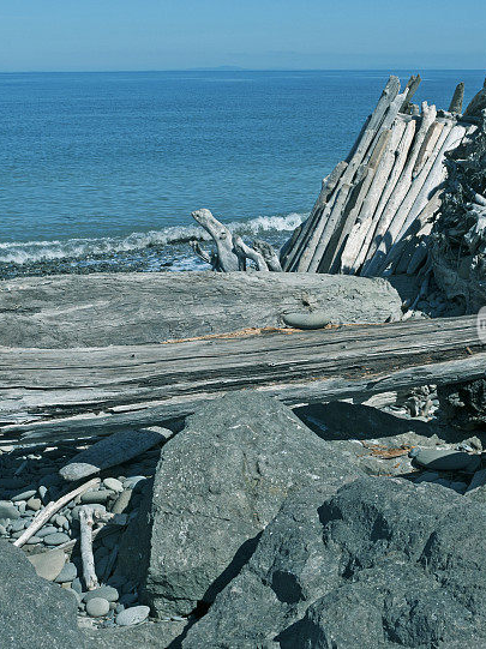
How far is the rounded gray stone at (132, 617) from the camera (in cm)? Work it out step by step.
Endpoints: (115, 620), (150, 612)
Physical size: about 16.9 cm
Apparent size = sqrt((150 - 115)^2 + (620 - 612)^2) = 36 px
Focal length: about 750 px
Distance from the camera = focal length * physical size / apparent size = 750 * 16.9 / 36 = 352.1 cm
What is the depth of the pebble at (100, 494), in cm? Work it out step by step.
Endpoints: (79, 503), (122, 490)
Physical size: about 28.0 cm
Apparent size = sqrt((122 - 79)^2 + (503 - 490)^2) = 45 px
Distance from the camera = focal length * physical size / apparent size = 750 * 28.0 / 45 = 466.7 cm
